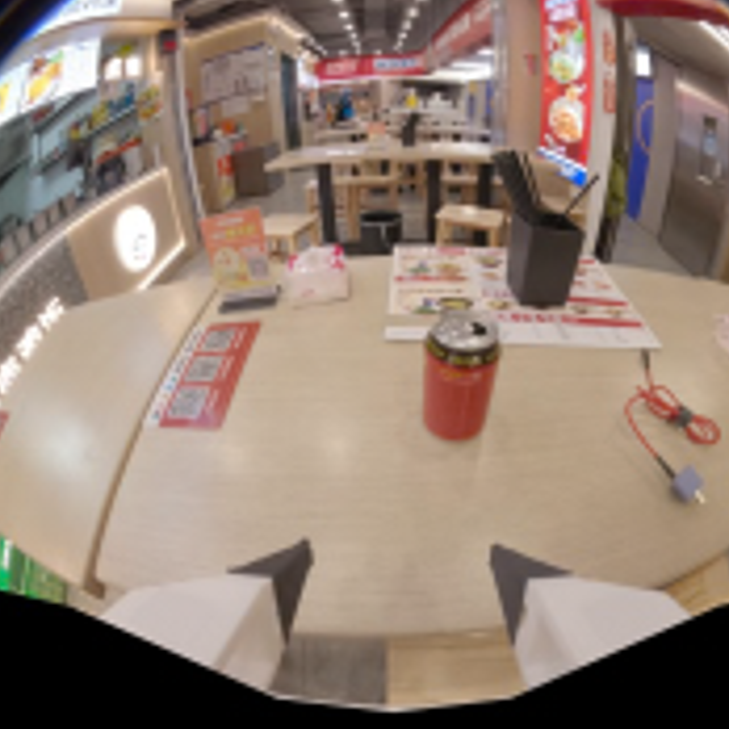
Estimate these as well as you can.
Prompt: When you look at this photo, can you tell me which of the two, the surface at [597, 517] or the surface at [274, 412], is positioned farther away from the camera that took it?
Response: surface at [274, 412]

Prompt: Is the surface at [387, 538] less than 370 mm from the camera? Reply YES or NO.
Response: YES

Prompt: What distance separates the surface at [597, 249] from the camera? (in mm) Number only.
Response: 2187

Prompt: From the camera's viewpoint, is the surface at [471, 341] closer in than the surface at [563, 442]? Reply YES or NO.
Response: YES

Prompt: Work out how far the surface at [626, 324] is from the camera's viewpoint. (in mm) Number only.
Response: 455

